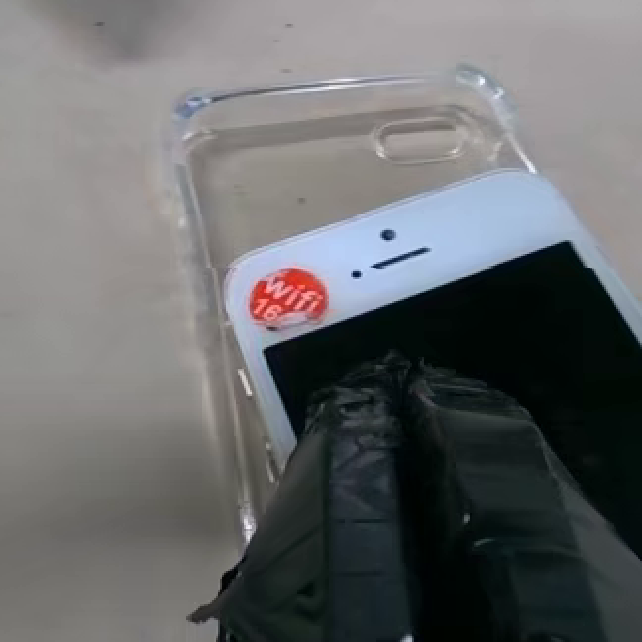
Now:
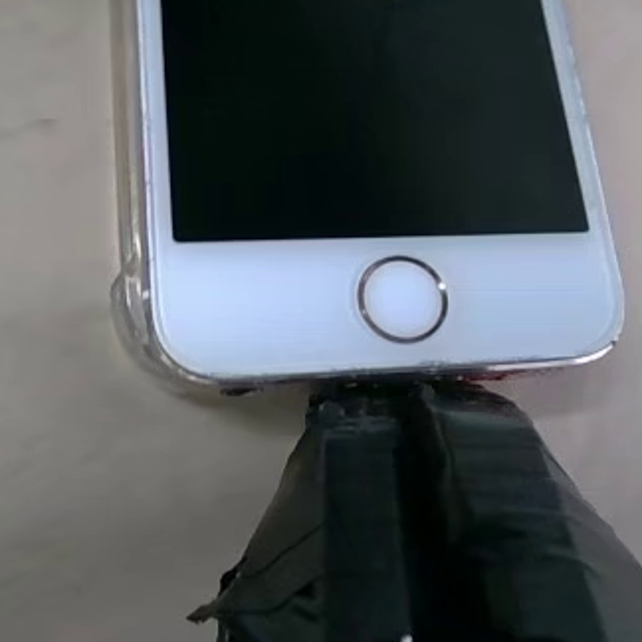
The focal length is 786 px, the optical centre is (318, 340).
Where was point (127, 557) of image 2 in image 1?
out of view
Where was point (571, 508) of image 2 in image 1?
on the gripper
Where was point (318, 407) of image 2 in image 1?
on the gripper
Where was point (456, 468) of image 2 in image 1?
on the gripper
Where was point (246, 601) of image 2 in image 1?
on the gripper
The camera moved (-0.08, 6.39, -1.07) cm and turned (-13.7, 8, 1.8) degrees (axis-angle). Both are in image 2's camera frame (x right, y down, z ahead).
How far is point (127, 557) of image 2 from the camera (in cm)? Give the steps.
In image 1: out of view, so can't triangulate
Estimated depth ≈ 9.0 cm
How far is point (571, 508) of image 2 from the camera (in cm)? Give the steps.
In image 1: it moves with the camera, so can't triangulate
Estimated depth ≈ 6.7 cm
